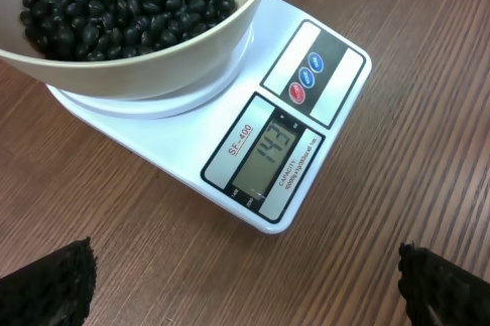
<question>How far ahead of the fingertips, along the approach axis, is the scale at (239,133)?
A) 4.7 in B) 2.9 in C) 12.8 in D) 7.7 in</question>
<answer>A) 4.7 in</answer>
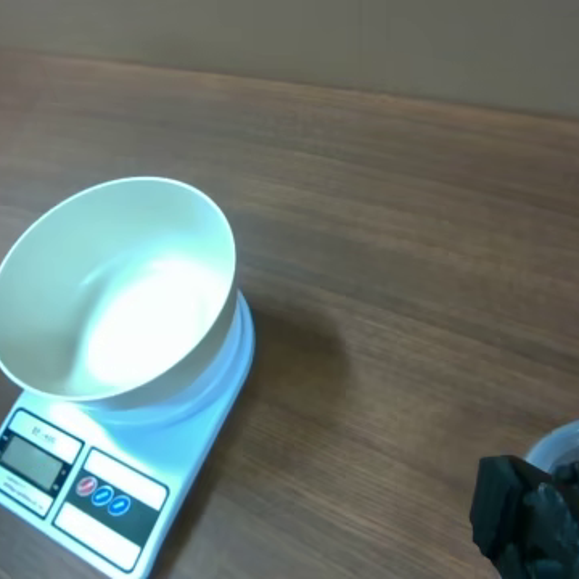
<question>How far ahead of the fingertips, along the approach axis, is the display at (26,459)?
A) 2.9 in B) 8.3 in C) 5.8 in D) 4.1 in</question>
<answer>B) 8.3 in</answer>
